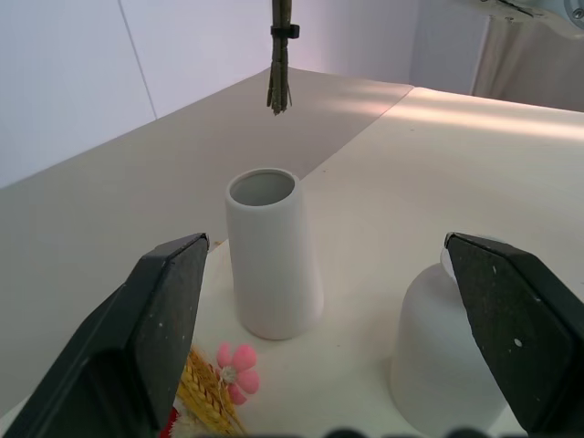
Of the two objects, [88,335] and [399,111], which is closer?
[88,335]

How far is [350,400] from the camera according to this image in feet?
0.876

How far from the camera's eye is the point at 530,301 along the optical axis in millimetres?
67

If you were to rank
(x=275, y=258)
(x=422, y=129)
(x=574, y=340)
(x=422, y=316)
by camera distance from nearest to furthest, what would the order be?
(x=574, y=340) < (x=422, y=316) < (x=275, y=258) < (x=422, y=129)

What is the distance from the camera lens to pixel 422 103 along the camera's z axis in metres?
0.714

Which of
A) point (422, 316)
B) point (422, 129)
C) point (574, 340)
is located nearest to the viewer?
point (574, 340)

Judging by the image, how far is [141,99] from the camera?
2.291ft

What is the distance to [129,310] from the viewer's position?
0.208 feet

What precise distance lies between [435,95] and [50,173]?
0.740 meters

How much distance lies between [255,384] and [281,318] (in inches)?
2.13

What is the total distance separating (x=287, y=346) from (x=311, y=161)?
32.1cm

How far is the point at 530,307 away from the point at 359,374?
0.239 metres

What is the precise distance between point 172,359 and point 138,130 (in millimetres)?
731

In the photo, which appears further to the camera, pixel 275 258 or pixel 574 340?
pixel 275 258

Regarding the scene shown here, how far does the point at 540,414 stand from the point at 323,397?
9.00 inches

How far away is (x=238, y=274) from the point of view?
28.2cm

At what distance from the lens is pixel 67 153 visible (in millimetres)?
618

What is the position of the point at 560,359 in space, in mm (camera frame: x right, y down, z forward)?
(45, 24, 60)

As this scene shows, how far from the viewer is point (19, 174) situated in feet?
1.872

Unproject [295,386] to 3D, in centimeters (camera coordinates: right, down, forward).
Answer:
(0.3, 13.0, 27.9)

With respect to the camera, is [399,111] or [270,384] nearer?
[270,384]

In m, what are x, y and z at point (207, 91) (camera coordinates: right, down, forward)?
(-0.191, -0.290, 0.816)

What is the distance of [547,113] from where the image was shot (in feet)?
2.080
